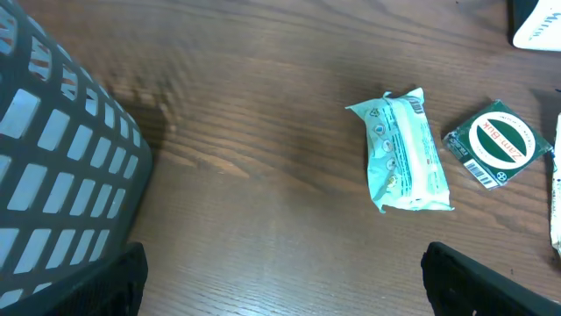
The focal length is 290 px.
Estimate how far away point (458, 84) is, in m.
0.308
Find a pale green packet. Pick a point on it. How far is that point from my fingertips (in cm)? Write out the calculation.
Where the fingertips would meet: pixel (280, 259), depth ≈ 9.5 cm
Pale green packet: pixel (408, 185), depth ≈ 24.7 cm
Ahead = object depth - fingertip depth = 24.7 - 9.5 = 15.2 cm
Right of the fingertips ≈ 11.0 cm
Down from the fingertips ≈ -1.0 cm
Distance = sqrt(ahead^2 + right^2 + down^2) = sqrt(15.2^2 + 11.0^2 + (-1.0)^2) = 18.8 cm
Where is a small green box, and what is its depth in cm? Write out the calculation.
Location: (493, 143)
Opposite edges: (475, 115), (517, 171)
Apparent span = sqrt((517 - 475)^2 + (171 - 115)^2) = 70 px
Physical span ≈ 6.1 cm
Distance = focal length * physical span / apparent span = 290 * 6.1 / 70 = 25.3 cm
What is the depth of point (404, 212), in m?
0.275
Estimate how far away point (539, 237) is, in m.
0.258
